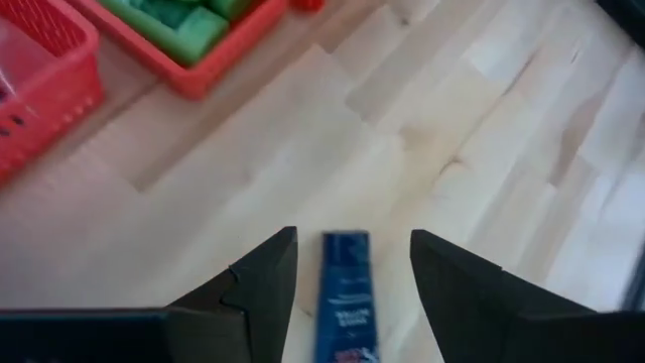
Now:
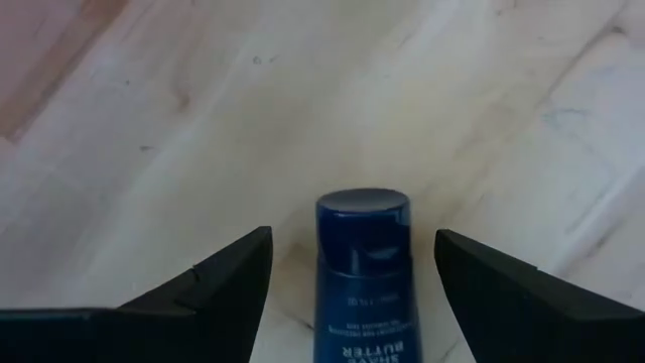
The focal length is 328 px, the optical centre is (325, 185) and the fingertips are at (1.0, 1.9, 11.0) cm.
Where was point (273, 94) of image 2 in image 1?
[295, 177]
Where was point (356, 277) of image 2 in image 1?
[344, 268]
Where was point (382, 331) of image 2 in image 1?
[358, 300]
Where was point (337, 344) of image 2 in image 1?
[332, 309]
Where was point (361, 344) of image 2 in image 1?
[346, 308]
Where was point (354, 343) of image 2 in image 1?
[342, 308]
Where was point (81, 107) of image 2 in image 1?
[189, 174]
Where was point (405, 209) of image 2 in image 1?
[368, 236]
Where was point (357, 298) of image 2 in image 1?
[344, 279]
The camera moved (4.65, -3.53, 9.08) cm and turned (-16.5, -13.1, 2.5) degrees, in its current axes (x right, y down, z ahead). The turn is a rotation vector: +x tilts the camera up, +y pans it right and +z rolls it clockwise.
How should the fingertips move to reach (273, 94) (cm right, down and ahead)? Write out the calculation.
Same point in image 1: (295, 177)
Lens distortion: small
Without the rotation = (295, 177) rotated by (16.5, 13.1, -2.5) degrees = (369, 78)
Disparity in x = 369 - 273 = 96 px
Pixels from centre = 369 - 325 = 44 px
Depth = (focal length × move right - pixels from centre × move ahead) / disparity = (328 × 4.65 - 44 × 9.08) / 96 = (1525.2 - 399.52) / 96 = 1125.68 / 96 = 11.7 cm
Right of the camera = (x - centre x) × depth / focal length = (273 - 325) × 11.7 / 328 = -1.9 cm
Down from the camera = (y - centre y) × depth / focal length = (94 - 185) × 11.7 / 328 = -3.2 cm
Offset = (right, down, depth) - fingertips = (-1.9, -3.2, 11.7) - (1.0, 1.9, 11.0) = (-2.9, -5.1, 0.7) cm
Between the fingers? no
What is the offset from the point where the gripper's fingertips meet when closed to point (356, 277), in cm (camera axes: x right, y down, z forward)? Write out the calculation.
Same point in image 1: (344, 268)
Lens distortion: small
Without the rotation = (344, 268) rotated by (16.5, 13.1, -2.5) degrees = (422, 170)
Disparity in y = 170 - 277 = -107 px
Pixels from centre = 170 - 185 = -15 px
Depth = (focal length × move down - pixels from centre × move ahead) / disparity = (328 × (-3.53) - (-15) × 9.08) / (-107) = (-1157.84 - (-136.2)) / (-107) = -1021.64 / (-107) = 9.5 cm
Right of the camera = (x - centre x) × depth / focal length = (356 - 325) × 9.5 / 328 = 0.9 cm
Down from the camera = (y - centre y) × depth / focal length = (277 - 185) × 9.5 / 328 = 2.7 cm
Offset = (right, down, depth) - fingertips = (0.9, 2.7, 9.5) - (1.0, 1.9, 11.0) = (-0.1, 0.8, -1.5) cm
Between the fingers? yes
